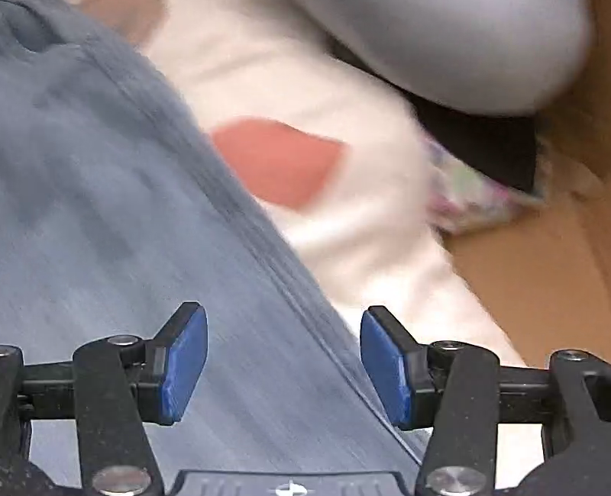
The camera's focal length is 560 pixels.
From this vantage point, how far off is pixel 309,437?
approx. 30.3 centimeters
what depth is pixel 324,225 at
approx. 33.6 centimeters
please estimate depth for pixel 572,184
approx. 46.4 centimeters
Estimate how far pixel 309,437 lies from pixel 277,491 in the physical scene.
approx. 25.5 centimeters
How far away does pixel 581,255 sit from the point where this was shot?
approx. 45.2 centimeters
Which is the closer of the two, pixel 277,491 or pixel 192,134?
pixel 277,491
